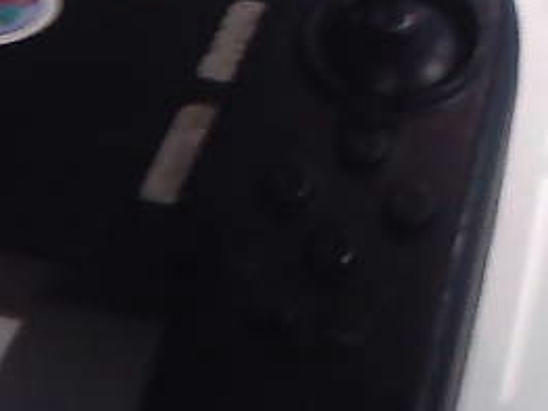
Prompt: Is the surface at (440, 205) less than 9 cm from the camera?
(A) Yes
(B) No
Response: (B) No

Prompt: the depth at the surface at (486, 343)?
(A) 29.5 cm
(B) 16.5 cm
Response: (B) 16.5 cm

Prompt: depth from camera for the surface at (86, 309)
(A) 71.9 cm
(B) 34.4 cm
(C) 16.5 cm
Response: (C) 16.5 cm

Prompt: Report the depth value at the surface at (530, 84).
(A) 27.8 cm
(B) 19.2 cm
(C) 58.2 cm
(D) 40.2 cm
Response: (B) 19.2 cm

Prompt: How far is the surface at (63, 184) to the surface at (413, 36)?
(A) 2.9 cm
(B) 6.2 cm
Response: (B) 6.2 cm

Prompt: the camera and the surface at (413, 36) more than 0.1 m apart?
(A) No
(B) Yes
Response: (B) Yes

